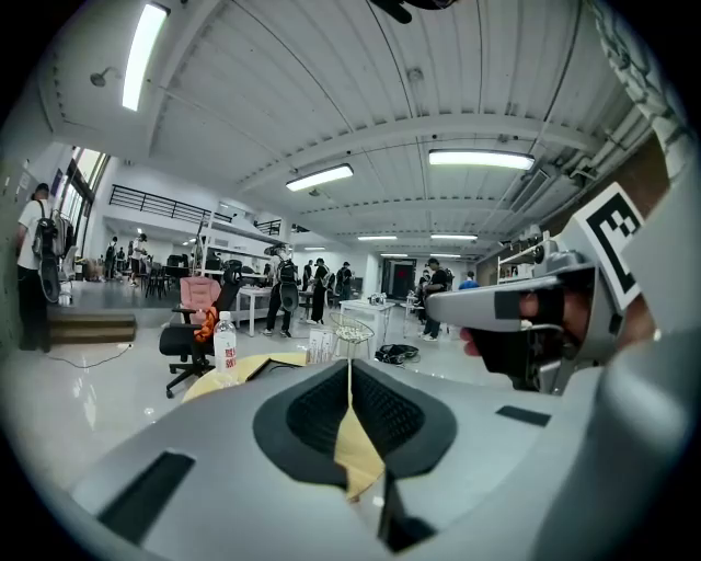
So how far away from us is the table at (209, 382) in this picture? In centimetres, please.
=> 36.6 cm
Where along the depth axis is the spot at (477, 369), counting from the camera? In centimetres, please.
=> 190.0 cm
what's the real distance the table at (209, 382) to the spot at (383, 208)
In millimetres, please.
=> 3857 mm
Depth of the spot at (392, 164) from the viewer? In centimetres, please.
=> 222.4 cm
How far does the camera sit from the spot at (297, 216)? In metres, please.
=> 4.406 m
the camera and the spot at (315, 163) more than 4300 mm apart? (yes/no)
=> No
